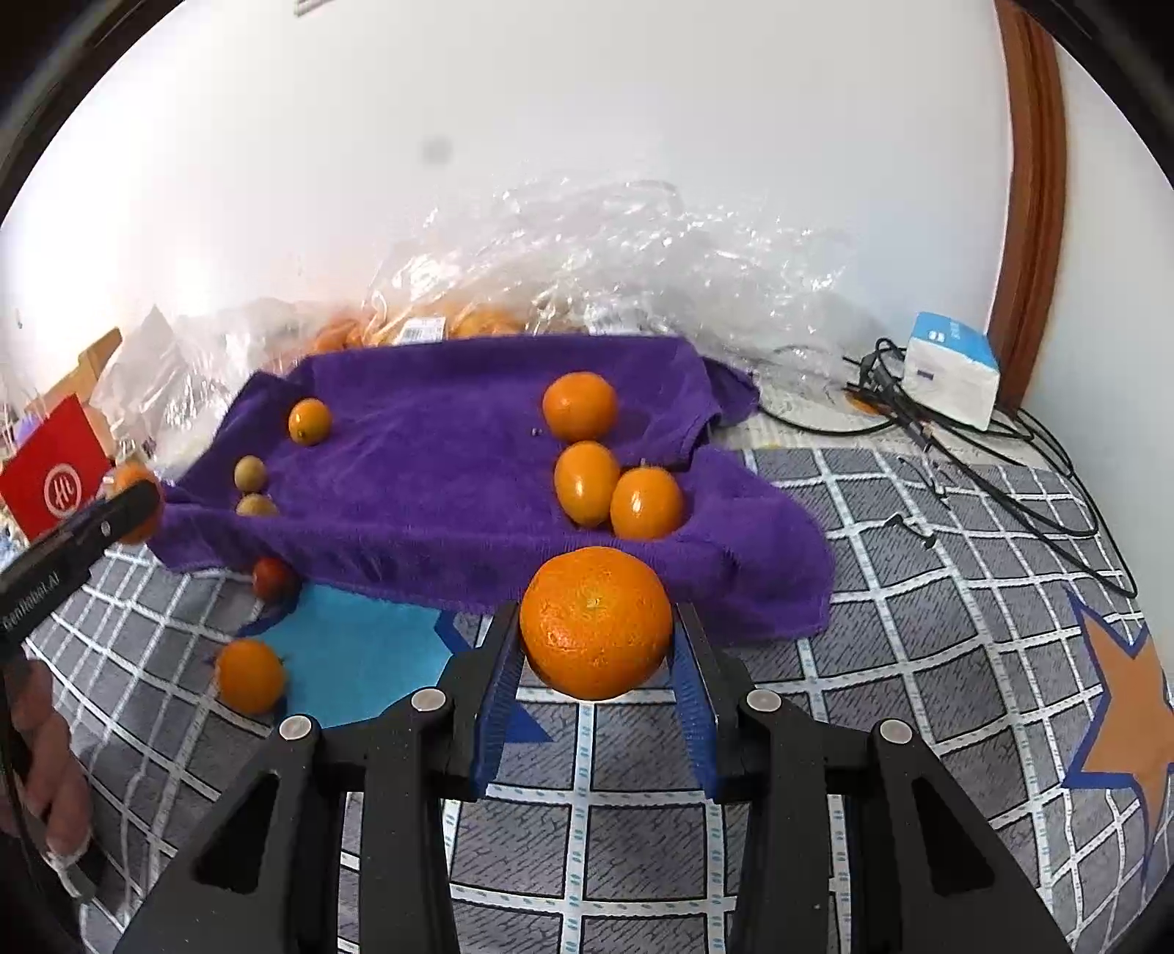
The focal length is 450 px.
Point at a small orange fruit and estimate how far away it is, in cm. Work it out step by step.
Position in the image: (646, 501)
Endpoints: (610, 503), (684, 503)
Apparent size = 684 − 610 = 74 px
Real size ≈ 3.1 cm
Distance = focal length × real size ÷ apparent size = 450 × 3.1 ÷ 74 = 18.9 cm
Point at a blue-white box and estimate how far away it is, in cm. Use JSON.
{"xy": [952, 369], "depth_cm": 26.9}
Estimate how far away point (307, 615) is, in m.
0.177
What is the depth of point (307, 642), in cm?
16.7
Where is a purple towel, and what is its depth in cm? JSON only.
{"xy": [425, 498], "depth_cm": 23.0}
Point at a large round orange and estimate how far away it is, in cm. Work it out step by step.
Position in the image: (596, 610)
Endpoints: (524, 645), (669, 600)
Apparent size = √((669 − 524)² + (645 − 600)²) = 152 px
Real size ≈ 3.7 cm
Distance = focal length × real size ÷ apparent size = 450 × 3.7 ÷ 152 = 11.0 cm
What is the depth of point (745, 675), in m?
0.086
